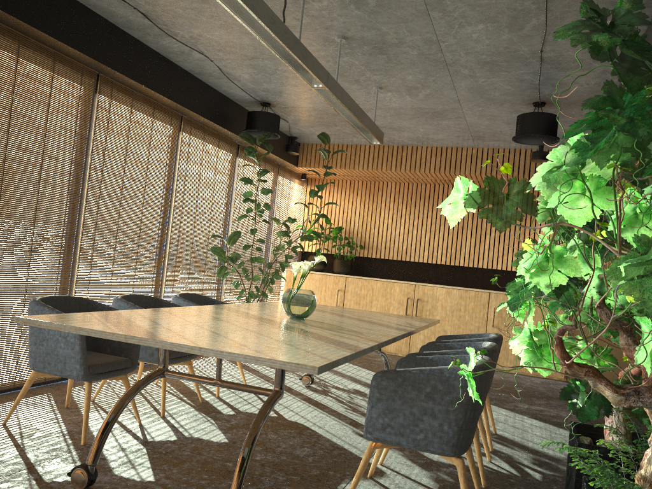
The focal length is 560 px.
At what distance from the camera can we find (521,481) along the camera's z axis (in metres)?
4.03

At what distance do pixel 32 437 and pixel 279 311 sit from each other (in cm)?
221

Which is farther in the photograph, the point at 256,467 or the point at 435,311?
the point at 435,311

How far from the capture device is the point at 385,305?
9742 millimetres

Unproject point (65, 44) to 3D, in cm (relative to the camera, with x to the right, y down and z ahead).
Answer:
(-227, -173, 491)

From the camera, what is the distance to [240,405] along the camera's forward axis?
5.30 m

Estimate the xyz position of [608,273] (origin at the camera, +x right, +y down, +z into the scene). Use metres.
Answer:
(0.34, 0.03, 0.68)

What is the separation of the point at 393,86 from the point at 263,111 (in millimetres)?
1881

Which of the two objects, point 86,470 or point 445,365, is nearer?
point 86,470

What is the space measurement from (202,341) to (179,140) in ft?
15.2

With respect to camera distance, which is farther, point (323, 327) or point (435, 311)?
point (435, 311)

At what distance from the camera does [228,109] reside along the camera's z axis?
24.8 ft

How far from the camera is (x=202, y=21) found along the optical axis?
515 cm

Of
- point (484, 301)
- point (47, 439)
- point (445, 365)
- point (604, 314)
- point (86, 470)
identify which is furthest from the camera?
point (484, 301)

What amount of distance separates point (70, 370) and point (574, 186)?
3.89 m

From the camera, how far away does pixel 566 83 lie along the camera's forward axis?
5775mm

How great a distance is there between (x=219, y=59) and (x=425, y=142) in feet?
13.0

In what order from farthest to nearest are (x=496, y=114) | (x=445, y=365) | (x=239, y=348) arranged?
(x=496, y=114) → (x=445, y=365) → (x=239, y=348)

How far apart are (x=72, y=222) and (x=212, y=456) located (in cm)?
283

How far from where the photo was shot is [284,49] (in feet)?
13.1

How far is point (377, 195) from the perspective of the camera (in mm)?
10595

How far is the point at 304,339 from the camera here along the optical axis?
11.3ft

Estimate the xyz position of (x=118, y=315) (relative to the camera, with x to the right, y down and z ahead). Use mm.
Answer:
(-1351, 461, 3668)
